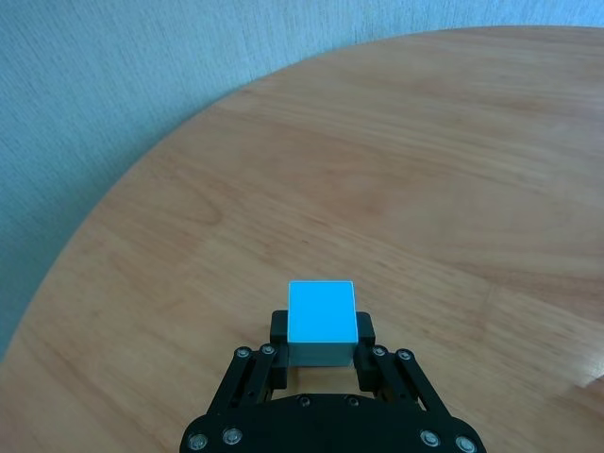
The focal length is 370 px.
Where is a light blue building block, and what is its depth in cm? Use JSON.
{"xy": [322, 316], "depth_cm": 16.4}
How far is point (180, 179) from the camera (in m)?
0.29
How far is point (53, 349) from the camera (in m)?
0.21
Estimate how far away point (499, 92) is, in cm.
29.8
